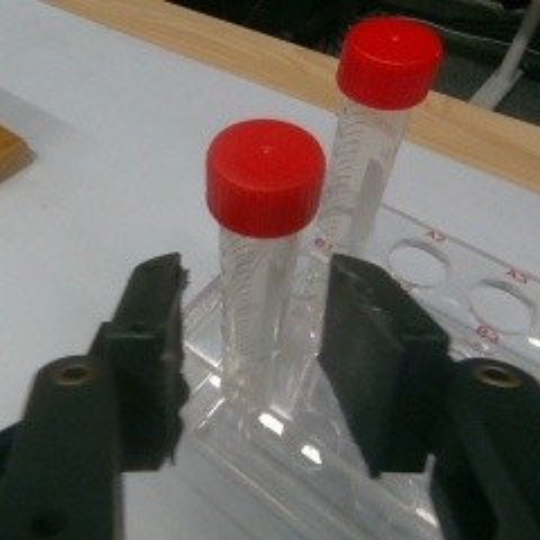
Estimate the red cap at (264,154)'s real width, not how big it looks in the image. 1.9 centimetres
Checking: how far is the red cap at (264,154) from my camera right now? 8.3 centimetres
